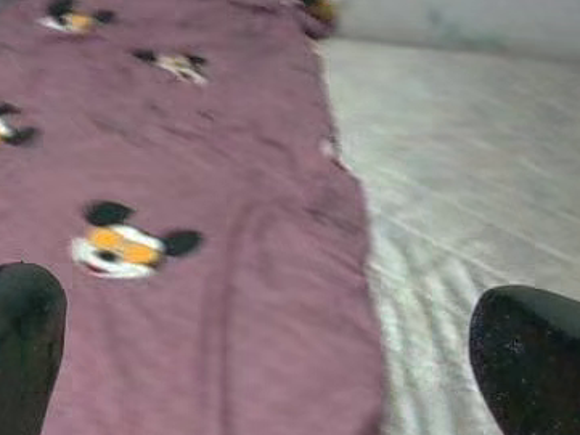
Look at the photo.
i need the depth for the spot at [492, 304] 9.8cm
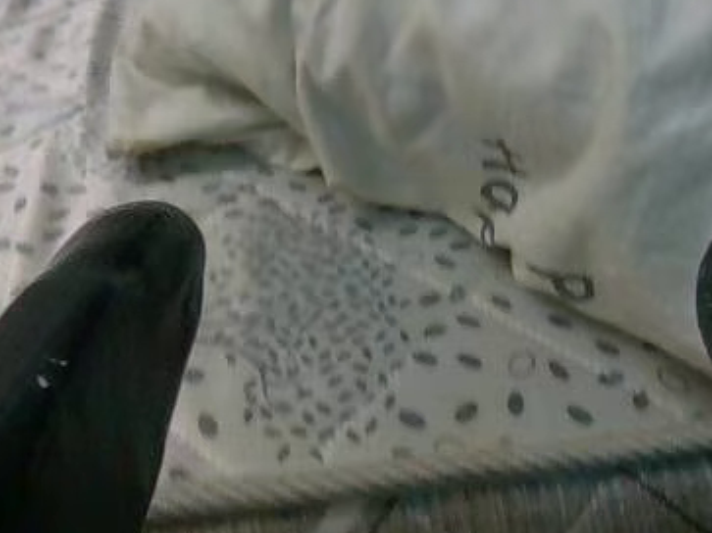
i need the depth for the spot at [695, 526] 25.1cm
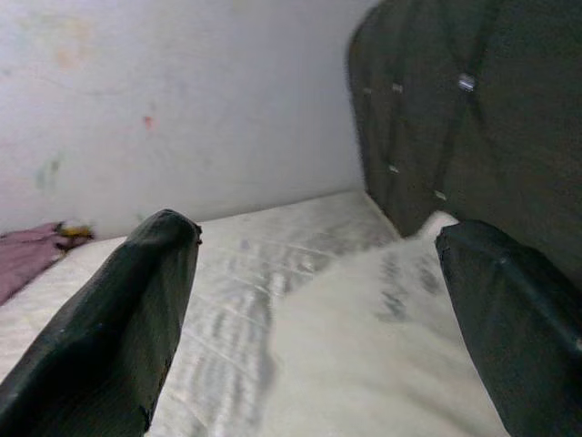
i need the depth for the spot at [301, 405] 28.0cm
